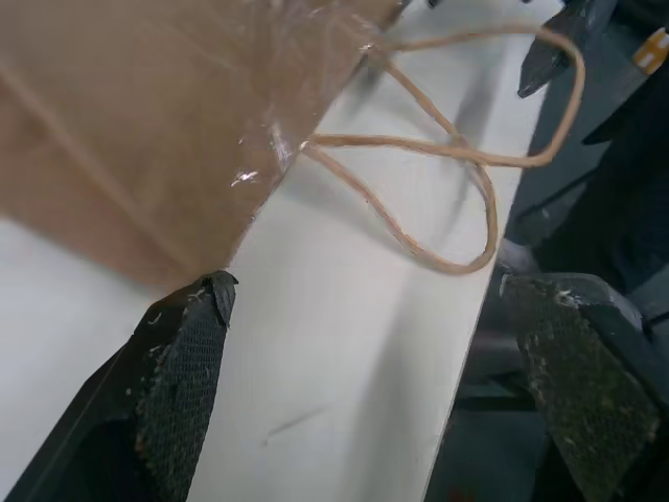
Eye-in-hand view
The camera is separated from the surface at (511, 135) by 23.5 centimetres.
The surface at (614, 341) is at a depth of 6.6 centimetres.
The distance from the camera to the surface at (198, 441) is 7.4 centimetres.
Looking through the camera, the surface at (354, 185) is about 17.7 centimetres away.
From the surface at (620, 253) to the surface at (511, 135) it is 78.8 centimetres.
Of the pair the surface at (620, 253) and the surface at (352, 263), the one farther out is the surface at (620, 253).
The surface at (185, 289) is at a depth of 8.5 centimetres.
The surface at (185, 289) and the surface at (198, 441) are 2.9 centimetres apart.
